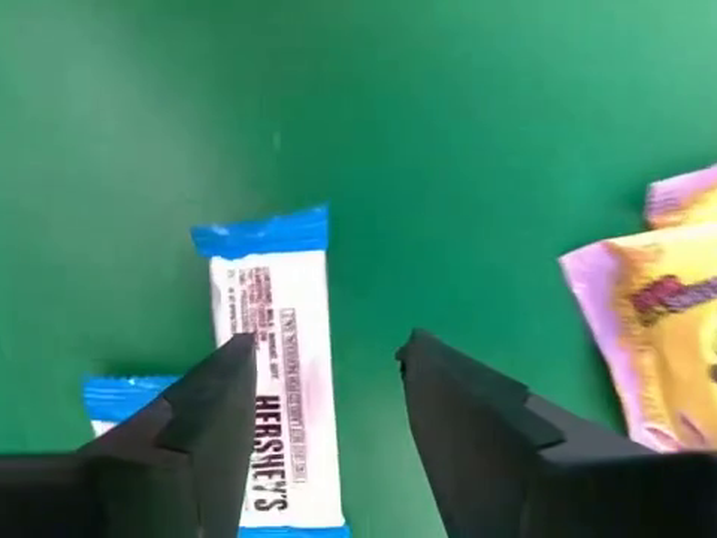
the yellow packet @ x=684, y=313 distance (gripper tips) ... 0.08 m
the white-blue packet @ x=284, y=372 distance (gripper tips) ... 0.02 m
